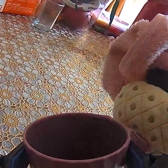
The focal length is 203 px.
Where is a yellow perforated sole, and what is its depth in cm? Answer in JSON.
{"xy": [151, 116], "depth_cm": 15.2}
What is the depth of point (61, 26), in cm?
52.8
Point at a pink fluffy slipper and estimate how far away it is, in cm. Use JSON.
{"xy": [148, 51], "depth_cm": 15.7}
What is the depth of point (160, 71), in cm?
16.0
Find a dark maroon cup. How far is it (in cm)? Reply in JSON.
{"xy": [75, 140], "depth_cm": 14.8}
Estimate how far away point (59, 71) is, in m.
0.370
